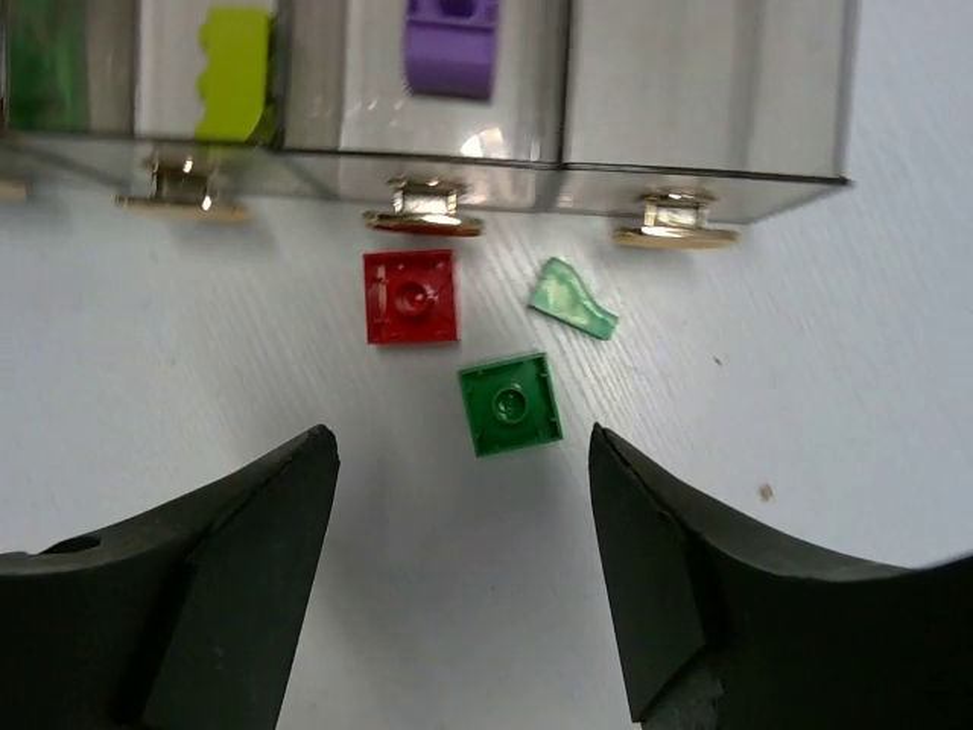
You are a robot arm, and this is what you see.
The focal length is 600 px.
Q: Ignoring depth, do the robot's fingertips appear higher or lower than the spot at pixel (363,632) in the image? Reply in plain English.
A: The robot's fingertips are higher in the image.
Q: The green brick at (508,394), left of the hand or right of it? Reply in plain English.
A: Hmm, right.
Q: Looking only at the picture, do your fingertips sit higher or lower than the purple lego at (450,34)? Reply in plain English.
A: In the picture, the fingertips appear lower than the purple lego at (450,34).
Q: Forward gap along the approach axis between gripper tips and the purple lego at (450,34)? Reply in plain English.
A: Estimated 13.3cm.
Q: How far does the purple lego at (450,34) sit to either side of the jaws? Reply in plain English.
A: About 0.7cm left, I think.
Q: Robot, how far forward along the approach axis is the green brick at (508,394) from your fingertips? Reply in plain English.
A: The green brick at (508,394) is 4.8cm ahead.
